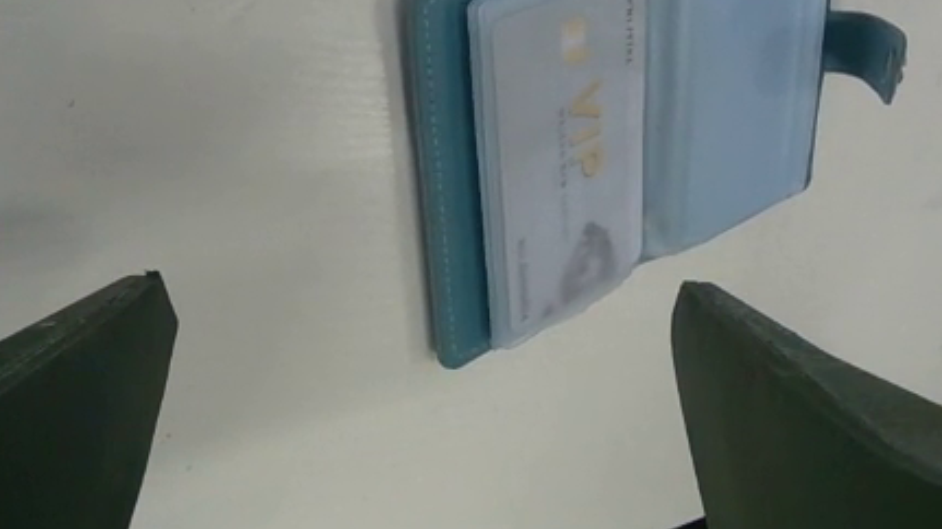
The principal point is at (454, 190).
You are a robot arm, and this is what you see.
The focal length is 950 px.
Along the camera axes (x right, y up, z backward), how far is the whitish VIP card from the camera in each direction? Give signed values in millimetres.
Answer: 26, 40, -233
